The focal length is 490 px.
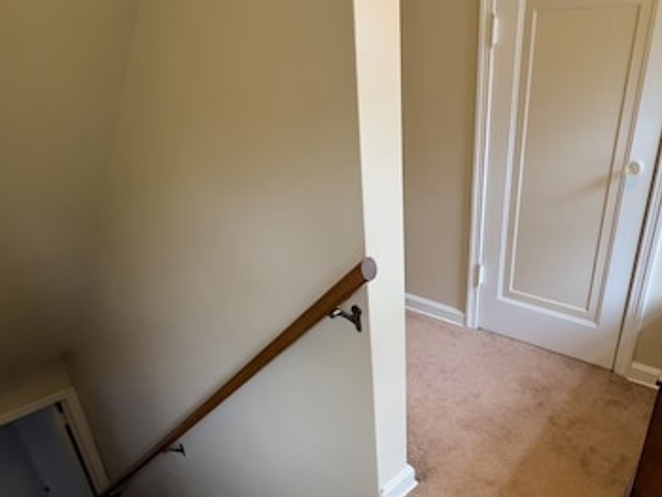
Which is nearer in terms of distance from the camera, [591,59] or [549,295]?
[591,59]

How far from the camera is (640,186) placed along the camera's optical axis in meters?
1.91

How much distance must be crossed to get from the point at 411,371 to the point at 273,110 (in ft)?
4.94

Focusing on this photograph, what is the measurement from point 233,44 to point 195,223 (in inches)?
23.4

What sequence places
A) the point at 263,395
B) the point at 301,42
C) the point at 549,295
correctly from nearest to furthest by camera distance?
the point at 301,42 < the point at 263,395 < the point at 549,295

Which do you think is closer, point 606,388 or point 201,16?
point 201,16

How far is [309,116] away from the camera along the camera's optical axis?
1.30 metres

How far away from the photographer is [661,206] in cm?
185

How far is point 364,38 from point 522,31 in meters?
1.34

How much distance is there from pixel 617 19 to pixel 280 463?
2179 mm

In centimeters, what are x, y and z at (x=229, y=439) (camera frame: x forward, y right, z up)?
(215, -41, -83)

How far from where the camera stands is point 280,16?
4.22 feet

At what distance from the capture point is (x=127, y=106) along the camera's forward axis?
1919 mm

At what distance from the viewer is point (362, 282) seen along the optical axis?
1.27m

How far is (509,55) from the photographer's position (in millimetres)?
2225

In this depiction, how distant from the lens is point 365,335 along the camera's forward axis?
4.53 feet

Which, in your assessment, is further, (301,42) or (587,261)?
(587,261)

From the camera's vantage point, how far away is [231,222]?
1.63 m

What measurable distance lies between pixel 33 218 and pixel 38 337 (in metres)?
0.98

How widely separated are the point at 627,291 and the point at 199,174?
1.82 m

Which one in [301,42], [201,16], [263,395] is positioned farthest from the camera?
[263,395]

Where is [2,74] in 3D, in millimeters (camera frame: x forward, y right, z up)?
(1702, -868, 454)

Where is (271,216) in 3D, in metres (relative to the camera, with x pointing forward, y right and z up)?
(1.49, -0.15, 0.08)
